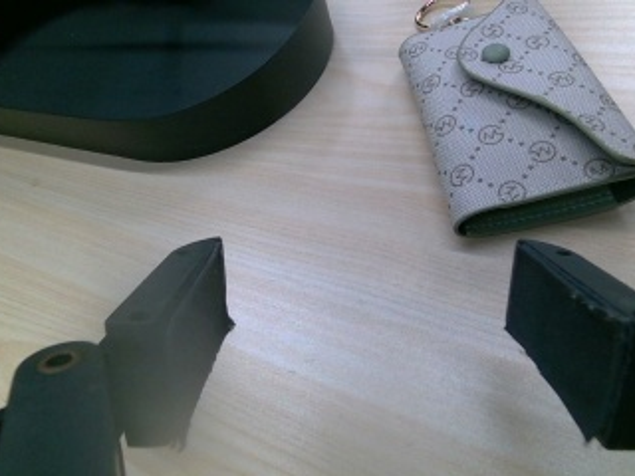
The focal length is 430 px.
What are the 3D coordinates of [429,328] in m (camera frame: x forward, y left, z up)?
(0.142, -0.037, -0.030)

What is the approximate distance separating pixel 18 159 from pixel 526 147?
275mm

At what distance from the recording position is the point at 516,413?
0.122 metres

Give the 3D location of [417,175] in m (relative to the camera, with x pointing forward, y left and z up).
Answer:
(0.176, -0.041, 0.026)

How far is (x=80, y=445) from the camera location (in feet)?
0.162

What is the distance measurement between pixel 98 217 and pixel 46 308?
48mm

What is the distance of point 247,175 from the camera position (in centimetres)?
20.2

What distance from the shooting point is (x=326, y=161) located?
0.635 ft

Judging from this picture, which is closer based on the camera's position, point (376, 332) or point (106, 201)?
point (376, 332)

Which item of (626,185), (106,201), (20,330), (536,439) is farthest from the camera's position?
(106,201)

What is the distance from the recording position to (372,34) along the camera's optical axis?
234 mm

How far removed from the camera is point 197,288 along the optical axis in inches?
3.17

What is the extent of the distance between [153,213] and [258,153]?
0.057 m

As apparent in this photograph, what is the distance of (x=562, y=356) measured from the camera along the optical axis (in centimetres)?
7.9

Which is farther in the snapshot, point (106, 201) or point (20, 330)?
point (106, 201)

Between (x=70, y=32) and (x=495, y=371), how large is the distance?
0.372m

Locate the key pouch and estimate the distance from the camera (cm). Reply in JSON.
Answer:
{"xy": [530, 127], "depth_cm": 14.6}

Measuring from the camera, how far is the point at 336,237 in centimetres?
17.1
